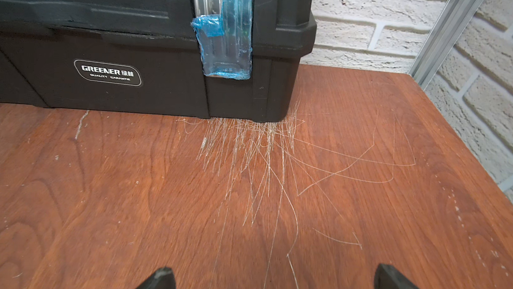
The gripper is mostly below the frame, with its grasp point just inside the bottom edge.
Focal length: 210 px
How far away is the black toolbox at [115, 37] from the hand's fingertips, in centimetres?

21.9

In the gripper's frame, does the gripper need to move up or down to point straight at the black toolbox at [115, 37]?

up

